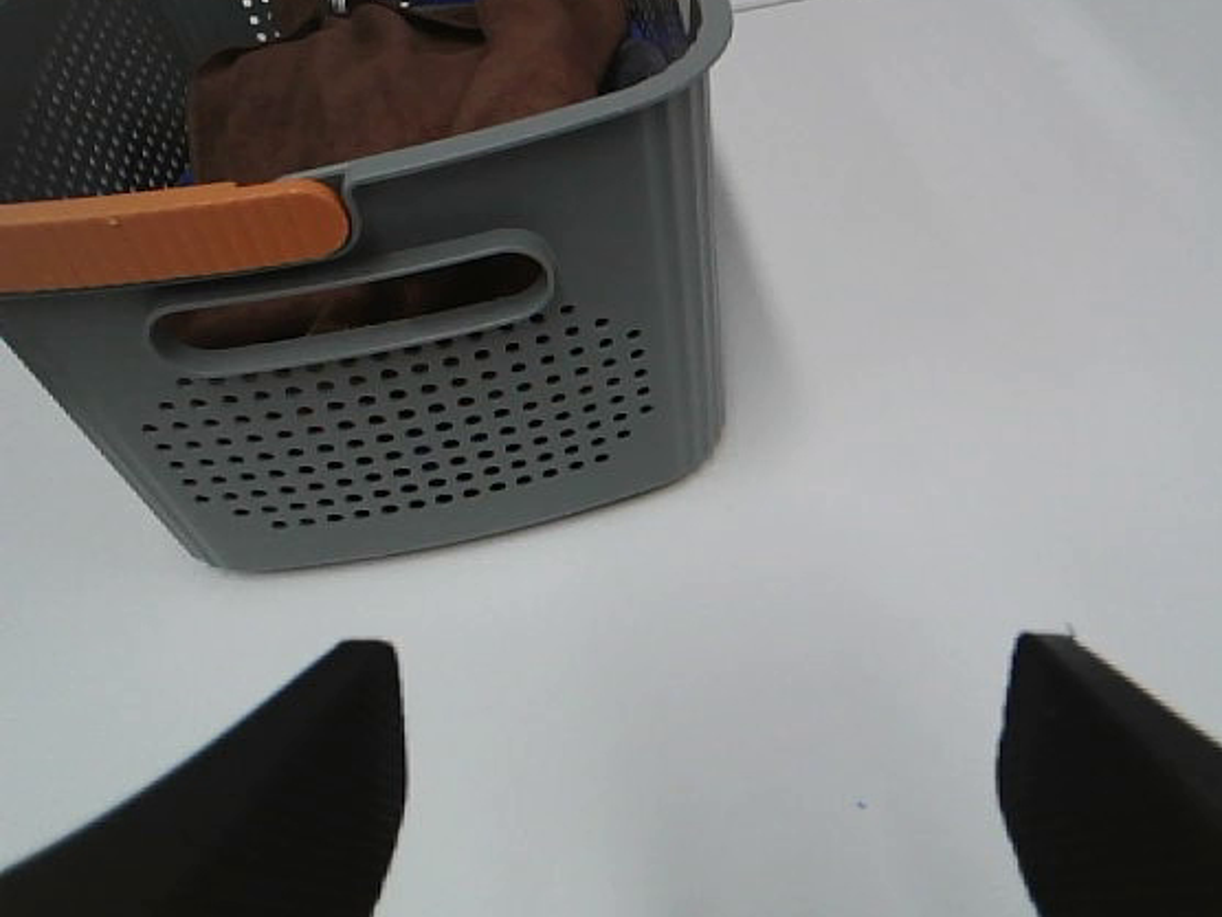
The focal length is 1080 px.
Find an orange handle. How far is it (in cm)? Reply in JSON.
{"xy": [176, 231], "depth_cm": 29.1}
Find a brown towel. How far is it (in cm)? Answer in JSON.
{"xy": [405, 82], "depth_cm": 46.0}
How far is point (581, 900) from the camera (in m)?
0.354
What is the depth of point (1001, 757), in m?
0.121
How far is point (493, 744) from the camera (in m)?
0.392
